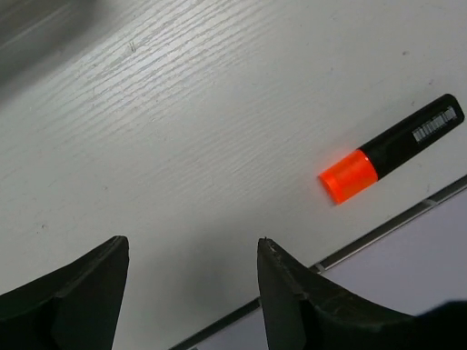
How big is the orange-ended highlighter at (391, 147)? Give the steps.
True span ≈ 10.6 cm
Opposite edges: (327, 191), (458, 104)
Span in pixels = √((458 − 327)² + (191 − 104)²) = 157 px
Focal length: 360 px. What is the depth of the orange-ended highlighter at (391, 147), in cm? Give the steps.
Distance from the camera = focal length × true span / span in pixels = 360 × 10.6 / 157 = 24.3 cm
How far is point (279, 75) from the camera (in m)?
0.246
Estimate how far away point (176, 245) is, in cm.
26.8
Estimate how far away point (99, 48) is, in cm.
24.1
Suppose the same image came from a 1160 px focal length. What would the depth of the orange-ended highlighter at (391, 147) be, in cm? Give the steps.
Distance from the camera = focal length × true span / span in pixels = 1160 × 10.6 / 157 = 78.3 cm
